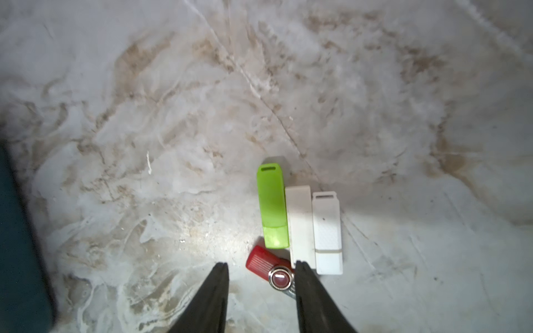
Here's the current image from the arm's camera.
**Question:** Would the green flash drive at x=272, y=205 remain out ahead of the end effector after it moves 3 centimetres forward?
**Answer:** Yes.

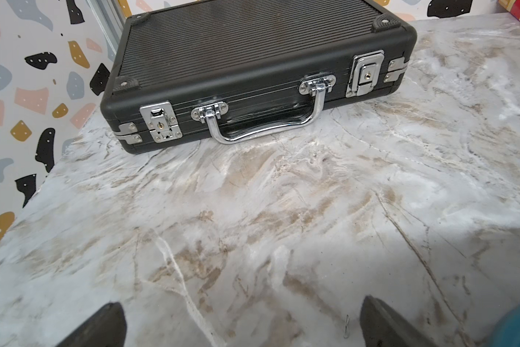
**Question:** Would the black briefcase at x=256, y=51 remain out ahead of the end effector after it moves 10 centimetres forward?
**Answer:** Yes.

